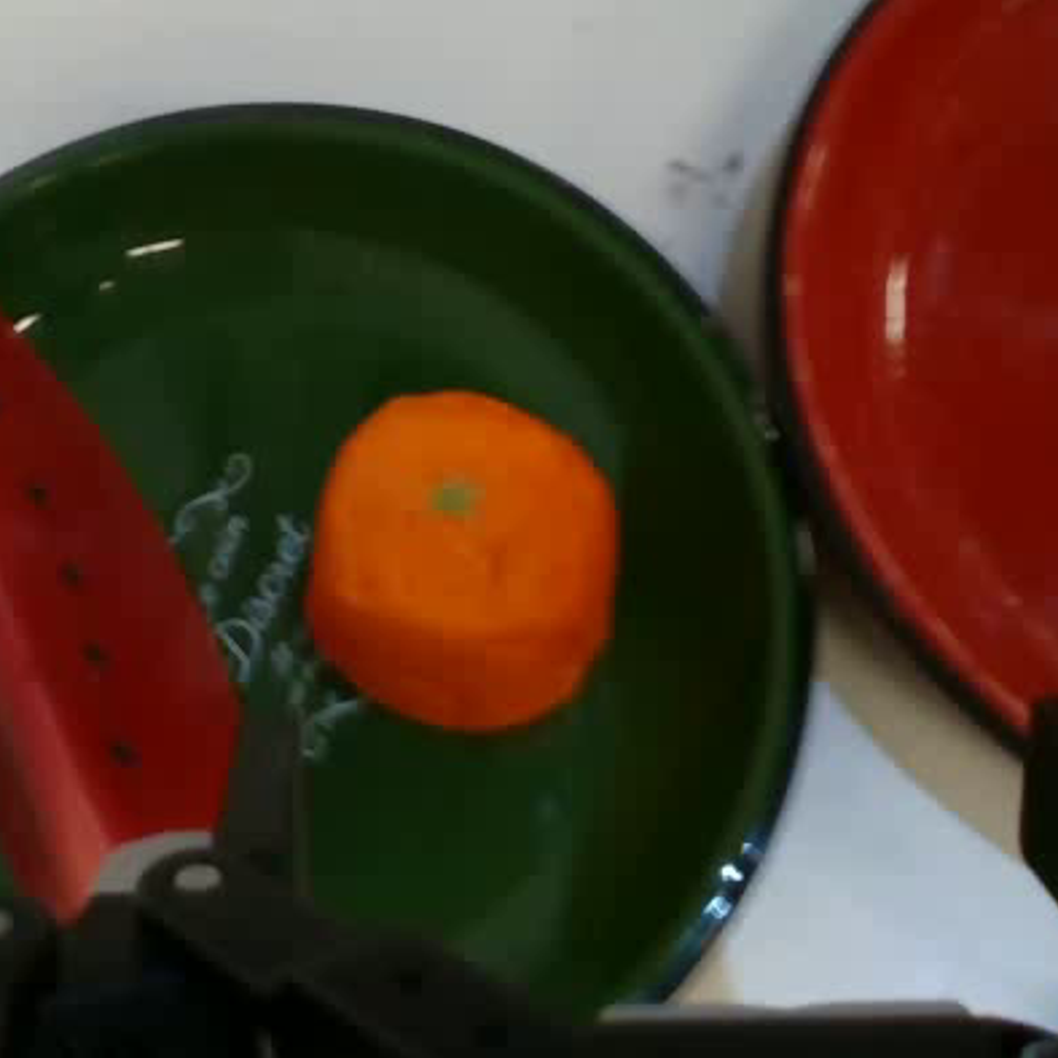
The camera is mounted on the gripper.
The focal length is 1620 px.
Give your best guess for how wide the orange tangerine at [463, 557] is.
About 5.6cm.

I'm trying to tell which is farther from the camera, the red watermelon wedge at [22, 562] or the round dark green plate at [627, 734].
My answer is the round dark green plate.

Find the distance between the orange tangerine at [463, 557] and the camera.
Looks like 29.2cm.

